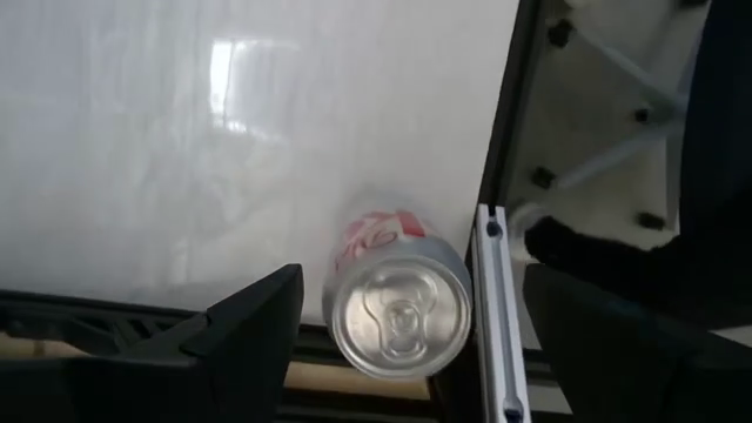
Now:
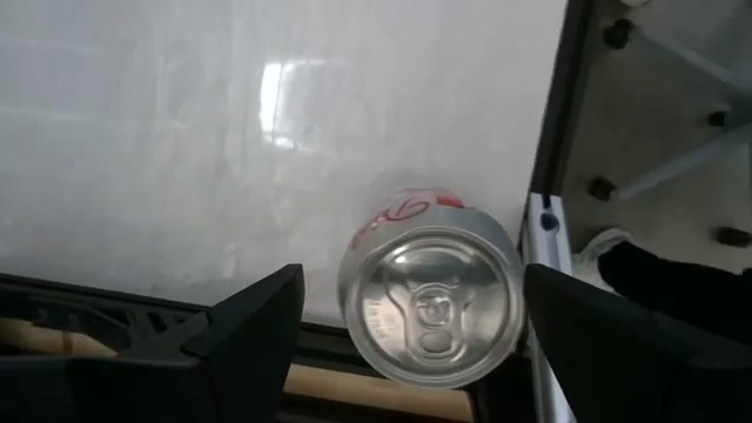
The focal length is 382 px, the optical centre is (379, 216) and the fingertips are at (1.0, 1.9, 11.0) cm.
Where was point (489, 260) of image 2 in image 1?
[445, 280]
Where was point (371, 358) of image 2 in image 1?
[352, 358]
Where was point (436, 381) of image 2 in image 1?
[402, 374]
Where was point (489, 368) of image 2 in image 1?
[445, 362]
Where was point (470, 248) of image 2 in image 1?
[431, 271]
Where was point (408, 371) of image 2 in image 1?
[380, 367]
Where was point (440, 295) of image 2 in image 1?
[407, 308]
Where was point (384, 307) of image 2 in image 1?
[363, 318]
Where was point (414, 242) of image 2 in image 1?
[386, 266]
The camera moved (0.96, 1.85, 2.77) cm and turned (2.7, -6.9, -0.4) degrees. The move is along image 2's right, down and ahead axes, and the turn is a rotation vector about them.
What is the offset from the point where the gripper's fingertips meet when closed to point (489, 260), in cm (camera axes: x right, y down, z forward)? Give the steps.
Same point in image 1: (445, 280)
Lens distortion: small
With the camera's turn undone = (445, 280) rotated by (-2.7, 6.9, 0.4) degrees = (494, 301)
Disparity in y = 301 - 260 = 41 px
Pixels from centre = 301 - 216 = 85 px
Depth = (focal length * move down - pixels from centre * move ahead) / disparity = (382 * 1.85 - 85 * 2.77) / 41 = (706.7 - 235.45) / 41 = 471.25 / 41 = 11.5 cm
Right of the camera = (x - centre x) * depth / focal length = (489 - 379) * 11.5 / 382 = 3.3 cm
Down from the camera = (y - centre y) * depth / focal length = (260 - 216) * 11.5 / 382 = 1.3 cm
From the fingertips = (right, down, depth) - fingertips = (3.3, 1.3, 11.5) - (1.0, 1.9, 11.0) = (2.3, -0.6, 0.5) cm
Between the fingers? maybe
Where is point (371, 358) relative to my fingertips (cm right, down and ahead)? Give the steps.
Same point in image 1: (352, 358)
Lens distortion: small
With the camera's turn undone = (352, 358) rotated by (-2.7, 6.9, 0.4) degrees = (397, 379)
Disparity in x = 397 - 371 = 26 px
Pixels from centre = 397 - 379 = 18 px
Depth = (focal length * move right - pixels from centre * move ahead) / disparity = (382 * 0.96 - 18 * 2.77) / 26 = (366.72 - 49.86) / 26 = 316.86 / 26 = 12.2 cm
Right of the camera = (x - centre x) * depth / focal length = (371 - 379) * 12.2 / 382 = -0.3 cm
Down from the camera = (y - centre y) * depth / focal length = (358 - 216) * 12.2 / 382 = 4.5 cm
From the fingertips = (right, down, depth) - fingertips = (-0.3, 4.5, 12.2) - (1.0, 1.9, 11.0) = (-1.3, 2.6, 1.2) cm
Between the fingers? no
